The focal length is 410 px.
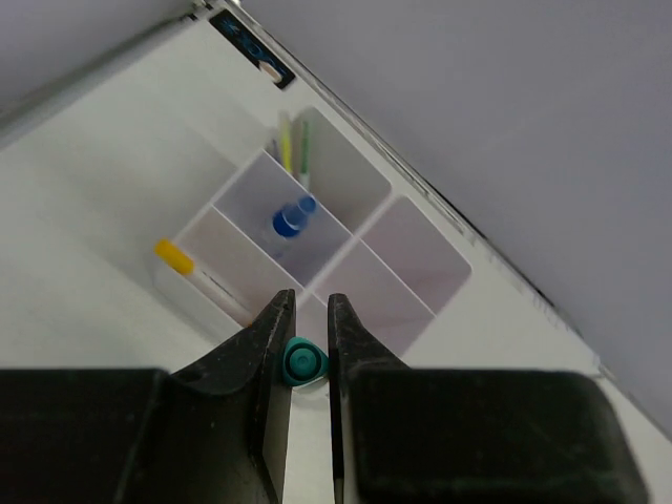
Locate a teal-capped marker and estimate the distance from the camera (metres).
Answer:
(303, 362), 0.106 metres

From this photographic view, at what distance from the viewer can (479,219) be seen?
591 mm

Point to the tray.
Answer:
[352, 244]

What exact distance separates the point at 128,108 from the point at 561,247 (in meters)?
0.546

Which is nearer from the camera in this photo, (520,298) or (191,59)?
(191,59)

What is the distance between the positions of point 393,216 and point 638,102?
0.267m

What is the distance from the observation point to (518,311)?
1.863ft

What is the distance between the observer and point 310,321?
13.51 inches

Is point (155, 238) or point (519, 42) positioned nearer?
point (155, 238)

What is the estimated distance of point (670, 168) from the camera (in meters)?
0.413

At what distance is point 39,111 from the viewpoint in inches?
13.89

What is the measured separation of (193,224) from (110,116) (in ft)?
0.539

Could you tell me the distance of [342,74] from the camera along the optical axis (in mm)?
514

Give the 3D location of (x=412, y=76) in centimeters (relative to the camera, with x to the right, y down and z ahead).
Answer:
(9.7, -20.8, 47.4)

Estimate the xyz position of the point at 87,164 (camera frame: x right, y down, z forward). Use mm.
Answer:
(-204, -78, 347)

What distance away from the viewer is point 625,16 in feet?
1.124

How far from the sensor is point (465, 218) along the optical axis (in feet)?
1.972

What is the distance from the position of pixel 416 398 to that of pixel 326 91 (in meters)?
0.543

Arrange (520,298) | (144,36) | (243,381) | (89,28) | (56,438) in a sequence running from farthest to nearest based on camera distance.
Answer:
(520,298), (144,36), (89,28), (243,381), (56,438)
